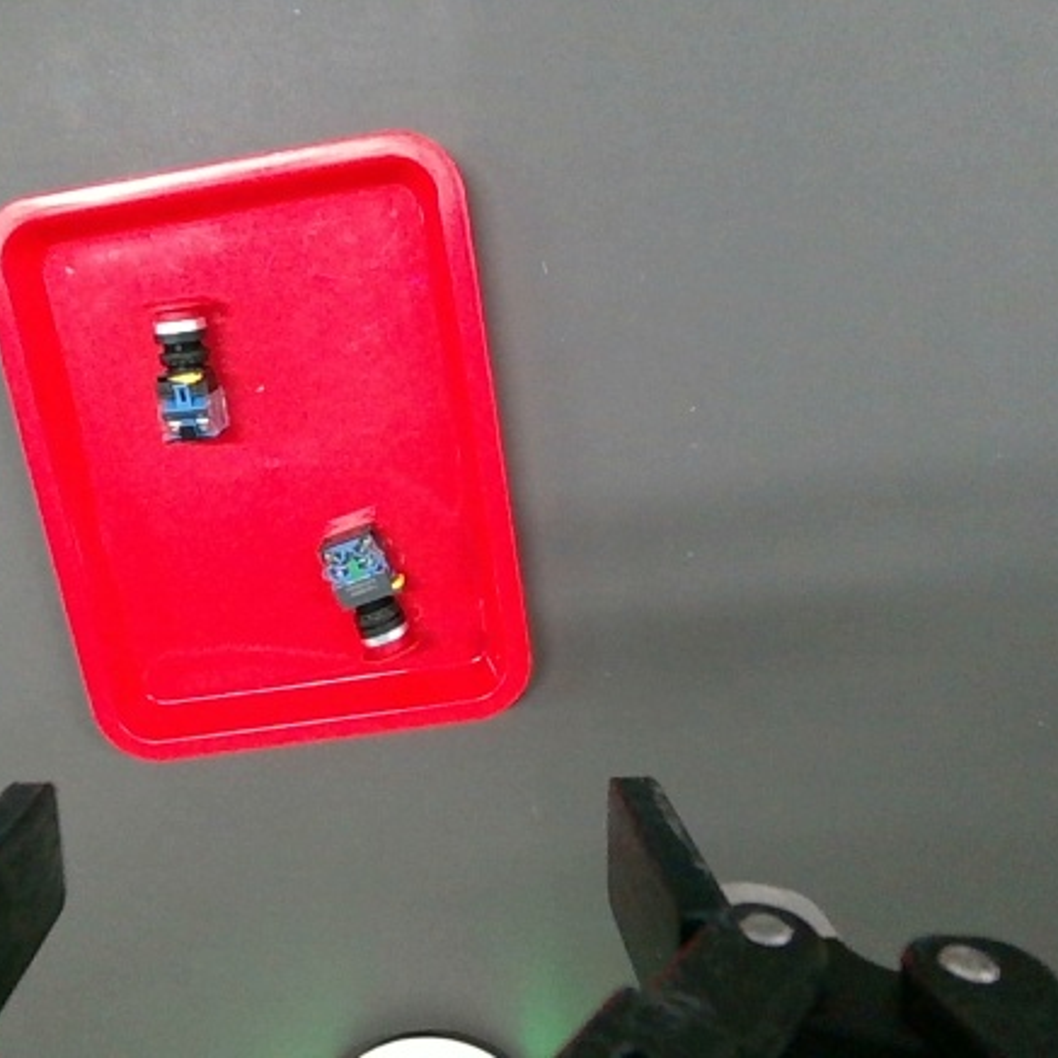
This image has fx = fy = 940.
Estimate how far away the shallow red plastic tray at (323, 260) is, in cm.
53.5
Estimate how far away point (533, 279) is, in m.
0.52
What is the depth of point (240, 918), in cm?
62.7
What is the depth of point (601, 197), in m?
0.51
